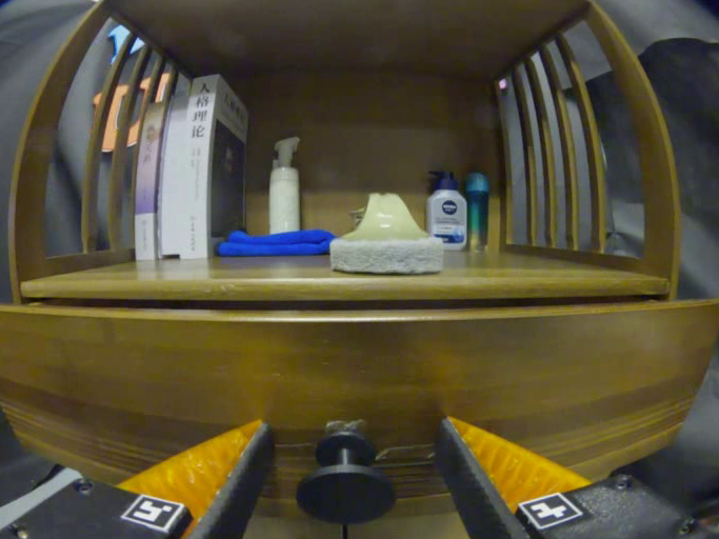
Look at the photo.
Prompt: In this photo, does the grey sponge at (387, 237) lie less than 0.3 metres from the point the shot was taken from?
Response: yes

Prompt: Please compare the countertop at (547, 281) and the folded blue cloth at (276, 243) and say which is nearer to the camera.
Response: the countertop

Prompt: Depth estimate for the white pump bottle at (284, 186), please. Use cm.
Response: 46.8 centimetres

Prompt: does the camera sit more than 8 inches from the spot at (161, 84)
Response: yes

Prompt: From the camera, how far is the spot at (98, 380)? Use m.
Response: 0.141 metres

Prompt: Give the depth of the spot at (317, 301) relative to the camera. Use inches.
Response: 6.7 inches

